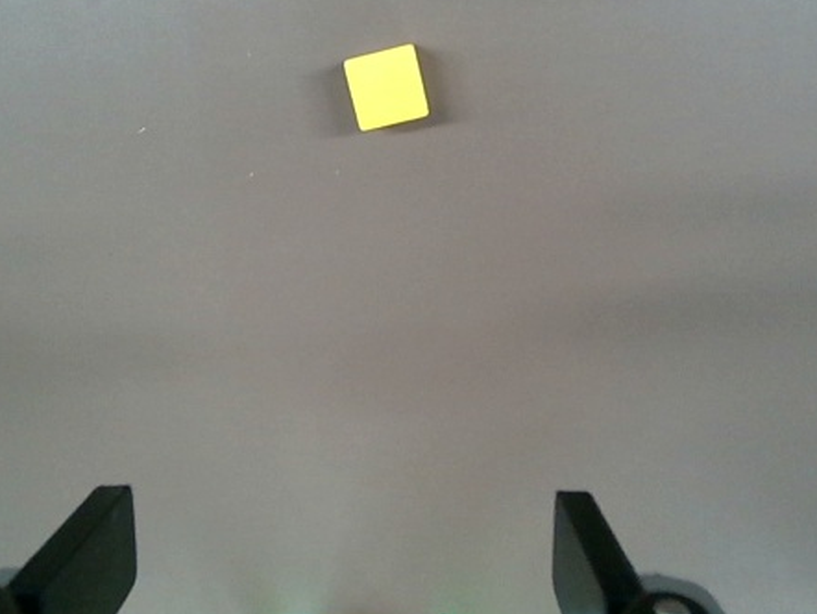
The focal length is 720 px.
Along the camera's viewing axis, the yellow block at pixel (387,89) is 0.49 meters out.
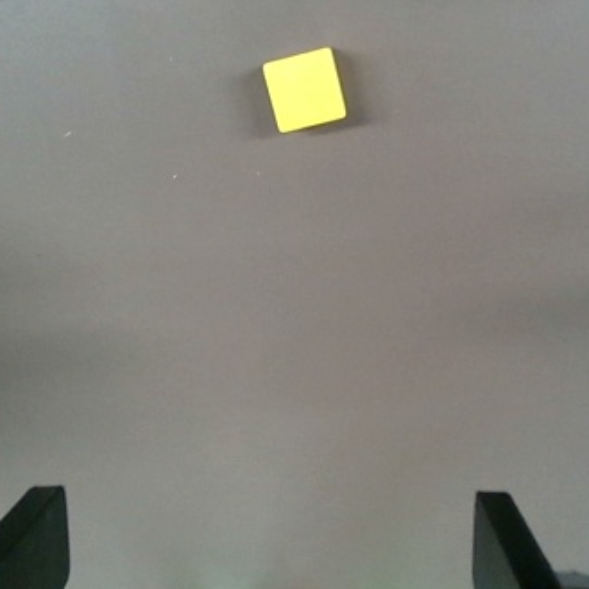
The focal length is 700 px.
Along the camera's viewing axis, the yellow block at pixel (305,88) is 0.49 meters out.
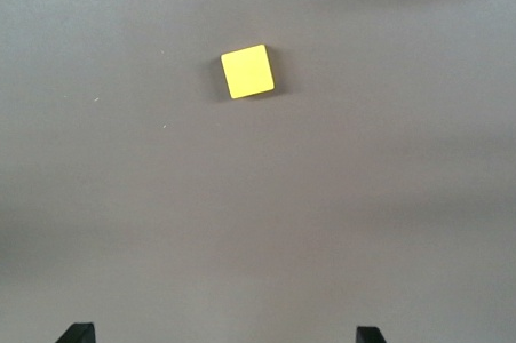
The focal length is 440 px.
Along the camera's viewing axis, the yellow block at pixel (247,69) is 0.49 meters out.
